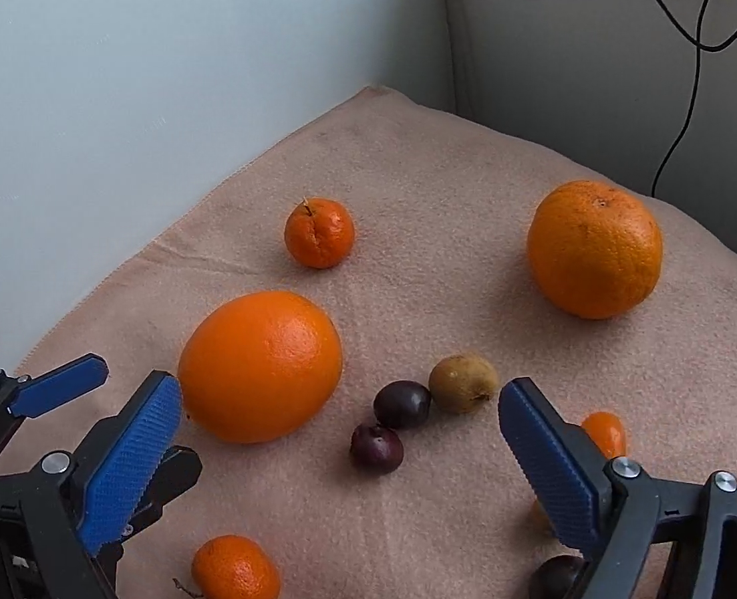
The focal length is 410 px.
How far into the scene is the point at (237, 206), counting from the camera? 28.1 cm.
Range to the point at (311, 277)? 23.9 cm.
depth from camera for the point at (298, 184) 28.5 cm.
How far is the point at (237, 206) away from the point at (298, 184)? 4.7 cm.
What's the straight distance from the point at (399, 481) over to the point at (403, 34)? 38.2 cm.
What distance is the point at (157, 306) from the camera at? 24.2 cm.
